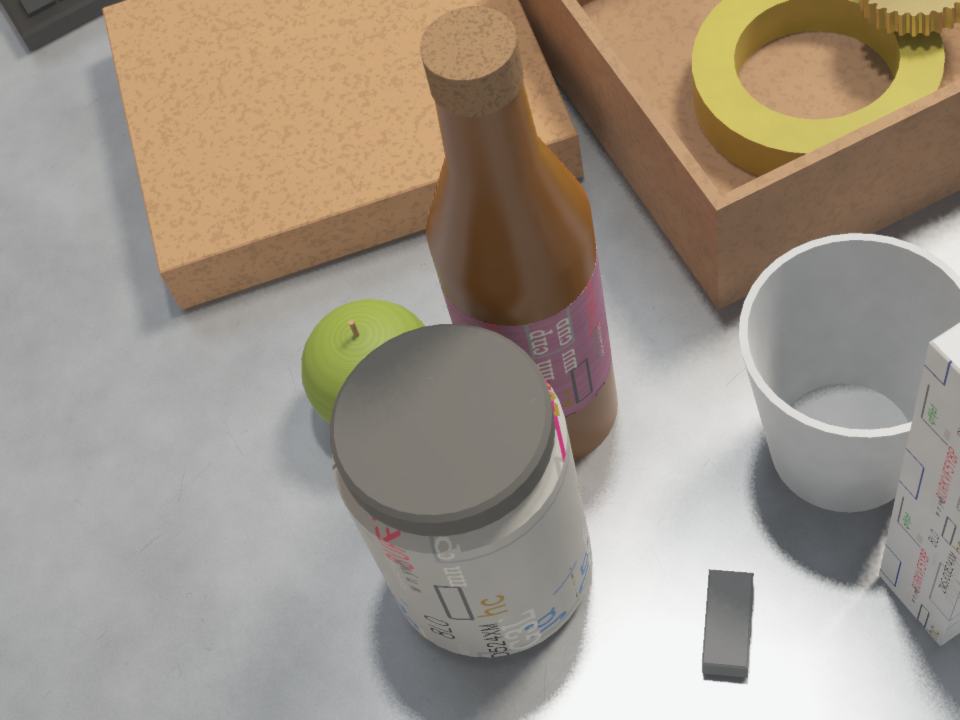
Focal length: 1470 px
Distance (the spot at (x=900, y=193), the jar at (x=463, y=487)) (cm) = 28
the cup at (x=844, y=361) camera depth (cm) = 61
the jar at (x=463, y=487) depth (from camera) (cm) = 48
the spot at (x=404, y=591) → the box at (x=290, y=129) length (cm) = 26
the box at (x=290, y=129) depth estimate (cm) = 71
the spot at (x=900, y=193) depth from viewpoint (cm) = 65
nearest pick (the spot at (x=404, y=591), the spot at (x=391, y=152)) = spot at (x=404, y=591)
